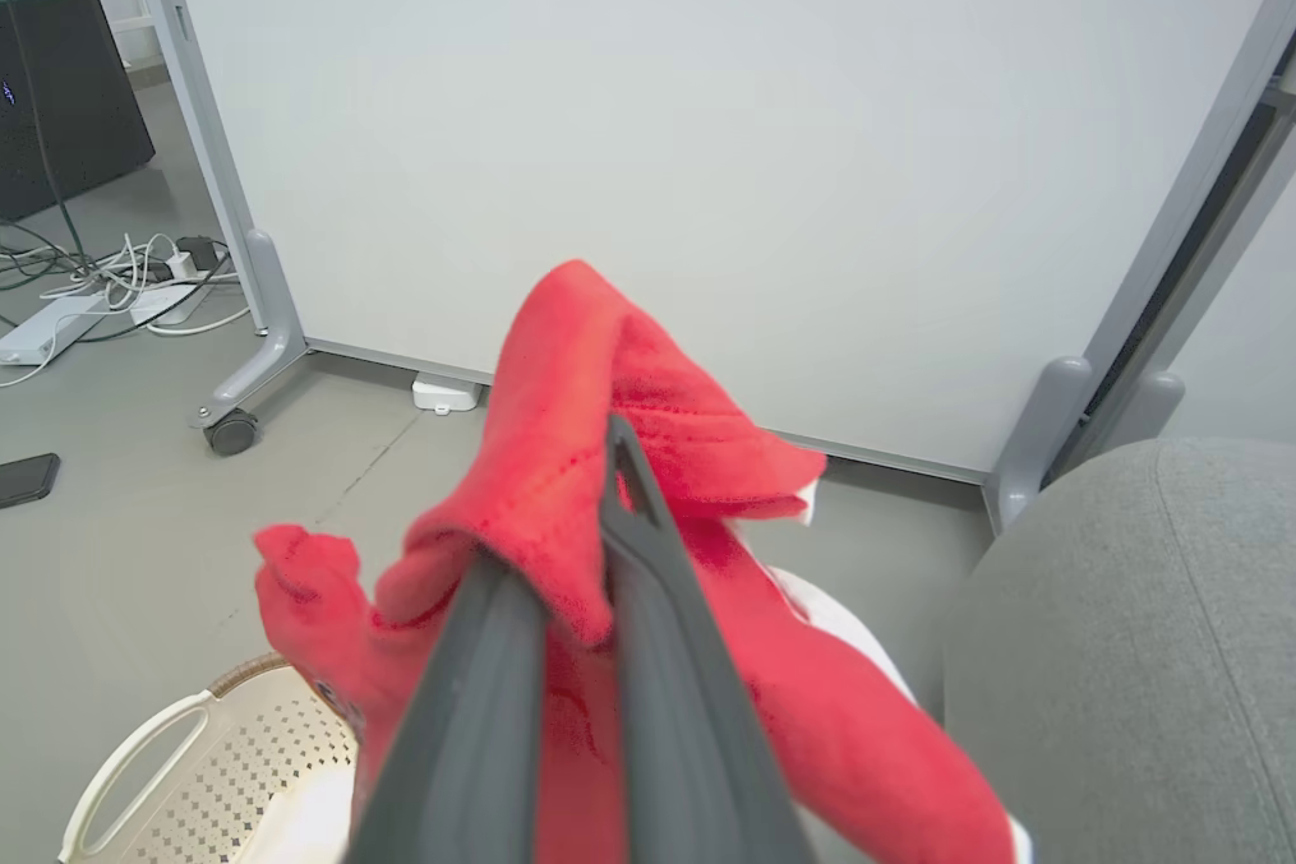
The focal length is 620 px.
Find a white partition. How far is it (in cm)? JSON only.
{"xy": [668, 138], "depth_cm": 58.5}
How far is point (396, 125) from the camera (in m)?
0.67
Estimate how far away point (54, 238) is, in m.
1.44
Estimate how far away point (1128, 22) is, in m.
0.43
